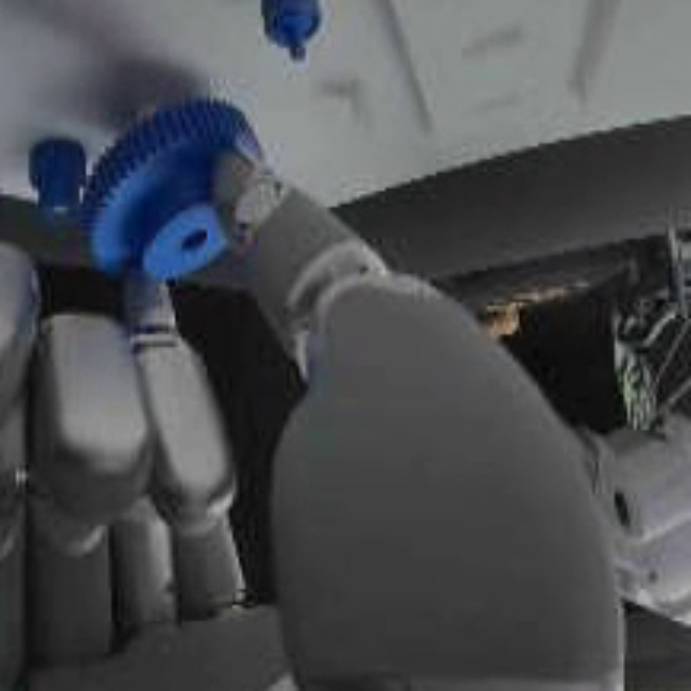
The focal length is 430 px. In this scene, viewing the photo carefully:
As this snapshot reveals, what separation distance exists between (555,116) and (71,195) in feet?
0.669

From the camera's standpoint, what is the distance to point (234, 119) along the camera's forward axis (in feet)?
0.383

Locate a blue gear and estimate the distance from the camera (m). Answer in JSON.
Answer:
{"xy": [167, 186], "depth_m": 0.114}

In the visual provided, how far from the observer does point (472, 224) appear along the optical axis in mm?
377

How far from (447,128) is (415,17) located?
69 mm

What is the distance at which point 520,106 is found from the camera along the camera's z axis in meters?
0.165

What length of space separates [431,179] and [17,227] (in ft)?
0.795

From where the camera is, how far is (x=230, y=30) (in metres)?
0.104

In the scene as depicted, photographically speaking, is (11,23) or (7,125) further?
(7,125)

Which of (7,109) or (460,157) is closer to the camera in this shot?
(7,109)

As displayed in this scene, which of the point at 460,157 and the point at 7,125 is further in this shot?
the point at 460,157

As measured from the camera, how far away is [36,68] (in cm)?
8.8

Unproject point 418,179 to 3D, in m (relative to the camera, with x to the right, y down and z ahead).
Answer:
(0.047, -0.080, 0.257)

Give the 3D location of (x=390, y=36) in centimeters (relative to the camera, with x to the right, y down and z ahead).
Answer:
(1.7, -7.6, 12.1)

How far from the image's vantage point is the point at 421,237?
0.389 meters

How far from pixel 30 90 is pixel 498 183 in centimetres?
27.1

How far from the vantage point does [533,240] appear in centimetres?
47.1

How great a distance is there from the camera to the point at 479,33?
11.5 cm
